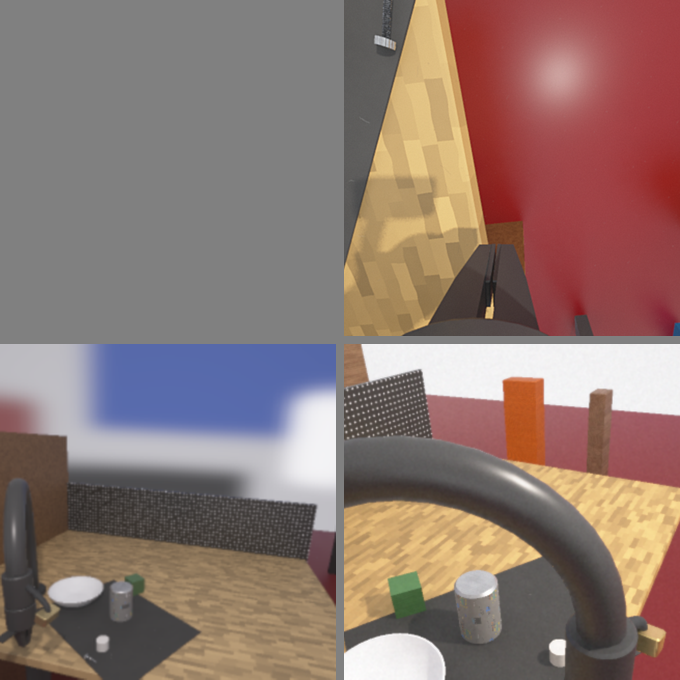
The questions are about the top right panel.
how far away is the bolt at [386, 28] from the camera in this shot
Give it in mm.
It's about 139 millimetres away.

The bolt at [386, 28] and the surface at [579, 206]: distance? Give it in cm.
Around 106.7 centimetres.

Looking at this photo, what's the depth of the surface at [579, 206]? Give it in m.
The camera is 1.062 metres from the surface at [579, 206].

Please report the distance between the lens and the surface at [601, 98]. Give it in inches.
35.7 inches from the camera.

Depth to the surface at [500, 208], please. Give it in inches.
It's about 42.4 inches away.

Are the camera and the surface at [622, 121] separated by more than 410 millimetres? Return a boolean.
true

